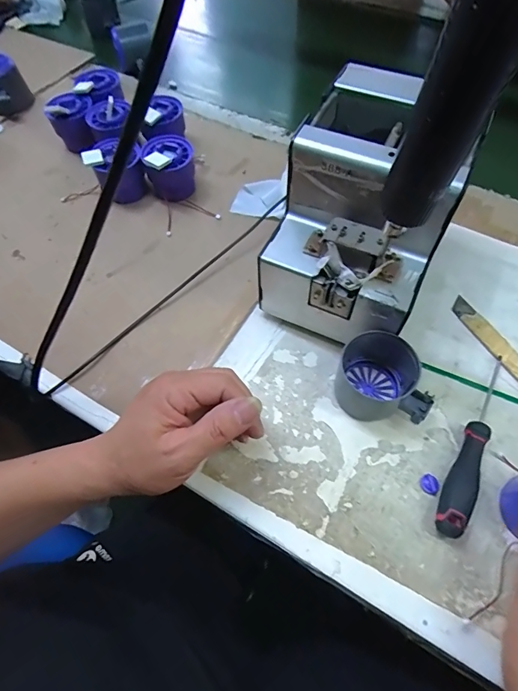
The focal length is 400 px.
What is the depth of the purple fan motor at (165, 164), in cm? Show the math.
Edge pixels: (170, 134), (170, 202)
True span across the line of sight ≈ 7.6 cm
Span in the image = 202 − 134 = 68 px
Depth = focal length × true span ÷ span in the image = 400 × 7.6 ÷ 68 = 44.7 cm
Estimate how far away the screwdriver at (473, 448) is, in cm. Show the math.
Edge pixels: (501, 357), (441, 536)
True span across the line of sight ≈ 14.9 cm
Span in the image = √((501 − 441)² + (536 − 357)²) = 189 px
Depth = focal length × true span ÷ span in the image = 400 × 14.9 ÷ 189 = 31.5 cm
